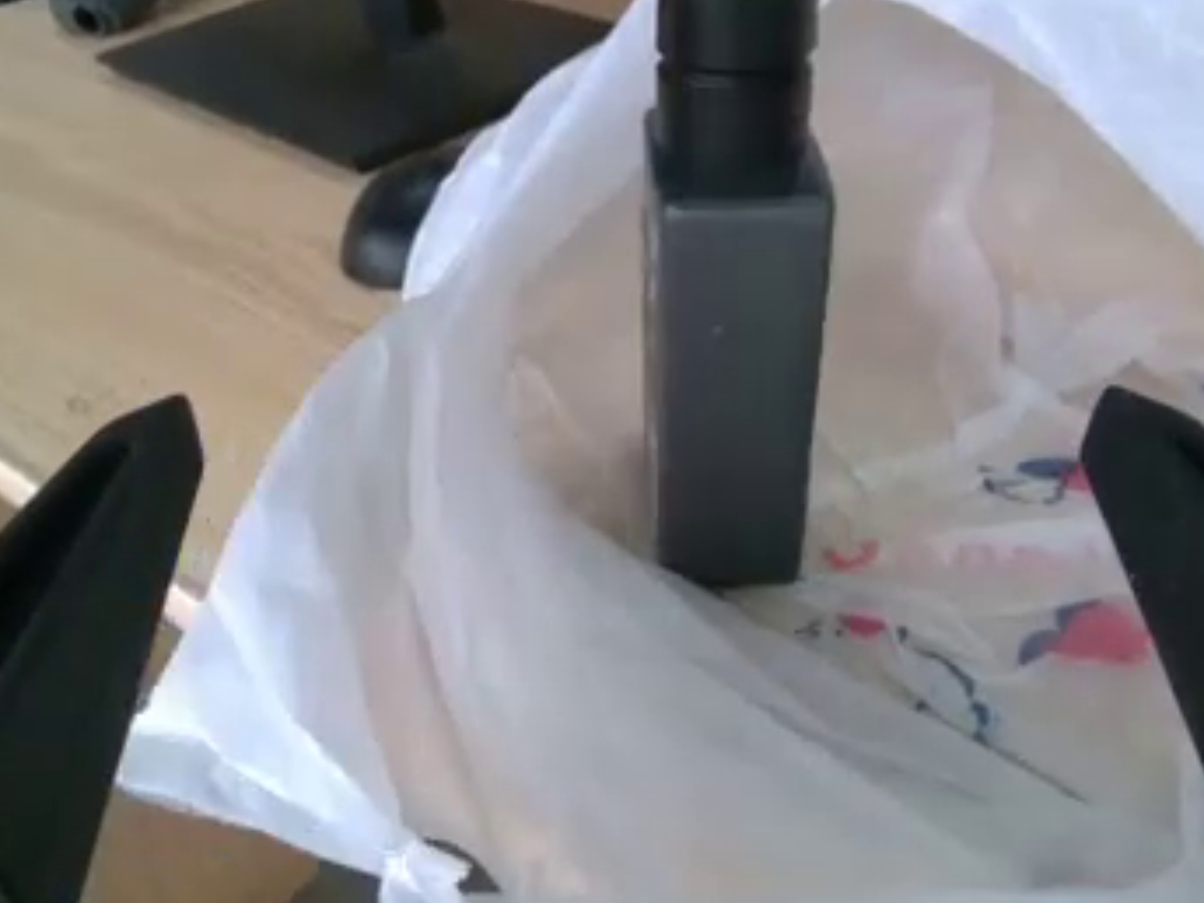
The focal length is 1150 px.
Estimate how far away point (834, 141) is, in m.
0.354
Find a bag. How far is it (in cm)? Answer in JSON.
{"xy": [502, 582], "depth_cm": 22.6}
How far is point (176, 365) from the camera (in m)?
0.381
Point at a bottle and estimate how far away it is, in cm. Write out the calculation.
Pixel: (736, 302)
Endpoints: (645, 264), (827, 264)
Size in pixels = 827 - 645 = 182 px
Physical size ≈ 3.6 cm
Distance = focal length * physical size / size in pixels = 1150 * 3.6 / 182 = 22.7 cm
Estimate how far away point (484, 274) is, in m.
0.262
